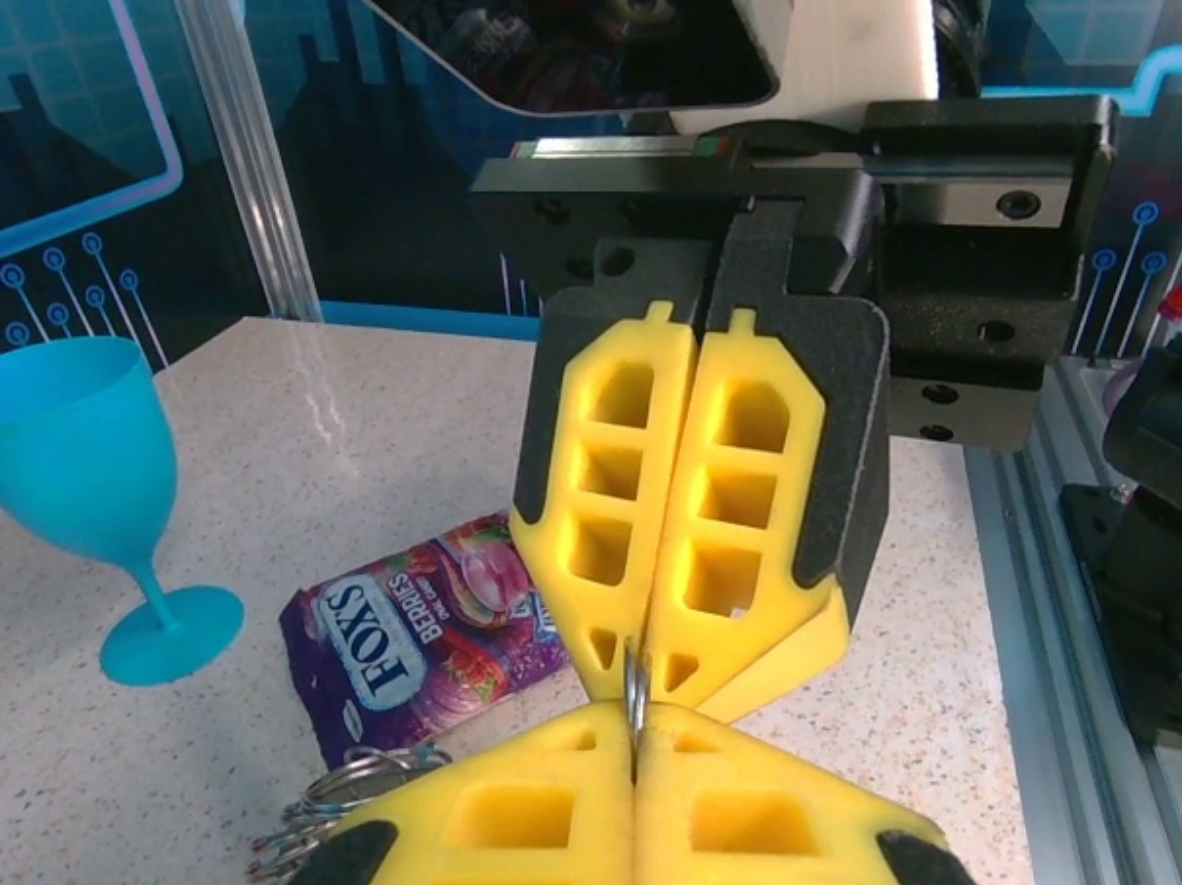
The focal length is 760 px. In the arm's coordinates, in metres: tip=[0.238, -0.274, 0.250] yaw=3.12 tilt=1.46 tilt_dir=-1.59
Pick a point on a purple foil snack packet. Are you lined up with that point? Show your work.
Purple foil snack packet: pixel (432, 633)
Going straight down, the gripper lands: below the image
Gap right in the image ≈ -0.113 m
Gap up in the image ≈ 0.217 m
Image right, in the arm's axes = (cos(yaw), sin(yaw)) = (cos(3.12), sin(3.12)) = (-1.000, 0.022)
Image up, in the arm's axes = (-sin(yaw), cos(yaw)) = (-0.022, -1.000)
Move = gap right * image right + gap up * image up = -0.113 * (-1.000, 0.022) + 0.217 * (-0.022, -1.000) = (0.108, -0.219) m
New position = tip + move = (0.238, -0.274) + (0.108, -0.219) = (0.346, -0.493) m
Distance to move = sqrt(0.108^2 + (-0.219)^2) = 0.244 m
Lined up (within 0.02 m)? 0.244 >= 0.02, so no
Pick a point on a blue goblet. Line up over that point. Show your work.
Blue goblet: pixel (88, 463)
Going straight down, the gripper lands: below the image
Gap right in the image ≈ -0.244 m
Gap up in the image ≈ 0.211 m
Image right, in the arm's axes = (cos(yaw), sin(yaw)) = (cos(3.12), sin(3.12)) = (-1.000, 0.022)
Image up, in the arm's axes = (-sin(yaw), cos(yaw)) = (-0.022, -1.000)
Move = gap right * image right + gap up * image up = -0.244 * (-1.000, 0.022) + 0.211 * (-0.022, -1.000) = (0.239, -0.216) m
New position = tip + move = (0.238, -0.274) + (0.239, -0.216) = (0.477, -0.490) m
Distance to move = sqrt(0.239^2 + (-0.216)^2) = 0.322 m
Lined up before the move (within 0.02 m)? 0.322 >= 0.02, so no
